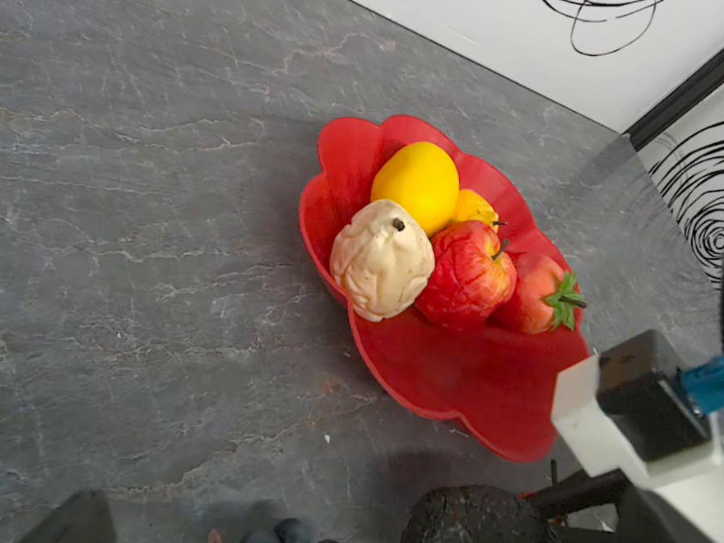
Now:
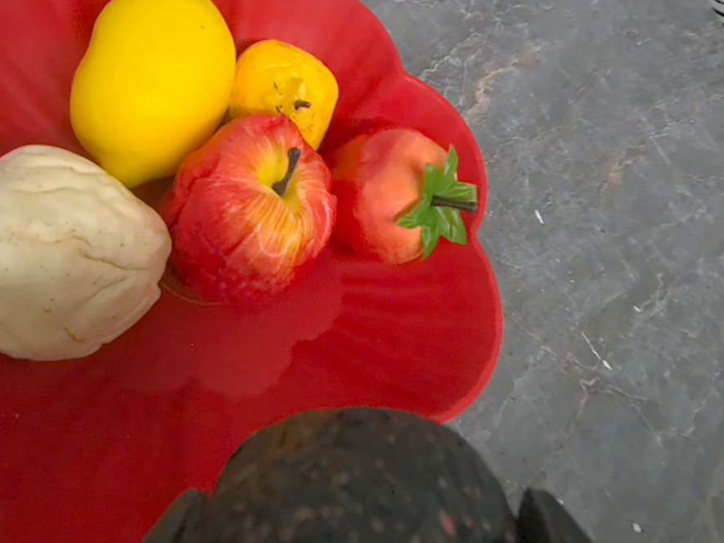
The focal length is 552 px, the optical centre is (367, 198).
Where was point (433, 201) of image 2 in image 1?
[560, 298]
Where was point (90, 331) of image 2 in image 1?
[407, 296]
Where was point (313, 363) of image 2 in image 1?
[474, 381]
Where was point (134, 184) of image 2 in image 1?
hidden
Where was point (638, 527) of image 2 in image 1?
out of view
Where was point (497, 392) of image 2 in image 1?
hidden
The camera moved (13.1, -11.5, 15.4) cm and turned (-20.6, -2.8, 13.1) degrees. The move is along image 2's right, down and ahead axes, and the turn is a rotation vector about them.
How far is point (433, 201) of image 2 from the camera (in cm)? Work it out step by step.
In image 1: (560, 298)
Lens distortion: small
With the camera's turn undone = (560, 298) rotated by (20.6, 2.8, -13.1) degrees = (589, 47)
Shift in x = 589 - 433 = 156 px
Pixels from centre = 589 - 367 = 222 px
Depth = (focal length * move right - pixels from centre * move ahead) / shift = (552 * 13.1 - 222 * 15.4) / 156 = (7231.2 - 3418.8) / 156 = 3812.4 / 156 = 24.4 cm
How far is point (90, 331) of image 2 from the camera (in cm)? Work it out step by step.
In image 1: (407, 296)
Lens distortion: small, but non-square pixels can throw off triangulation
Depth by eye: about 18.2 cm
